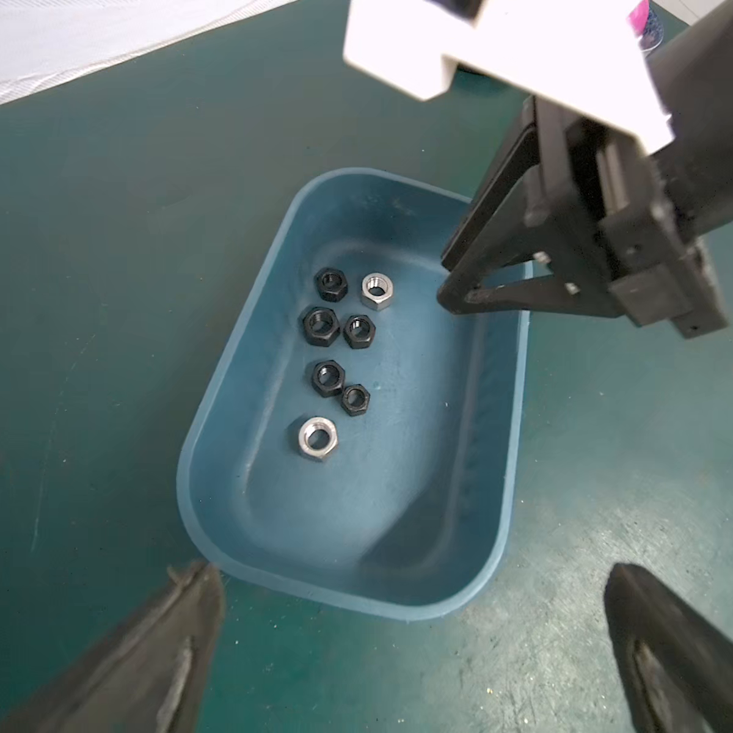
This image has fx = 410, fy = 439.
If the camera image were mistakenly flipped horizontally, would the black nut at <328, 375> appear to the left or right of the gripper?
Right

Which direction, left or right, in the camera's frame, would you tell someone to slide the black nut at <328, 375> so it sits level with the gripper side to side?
Right

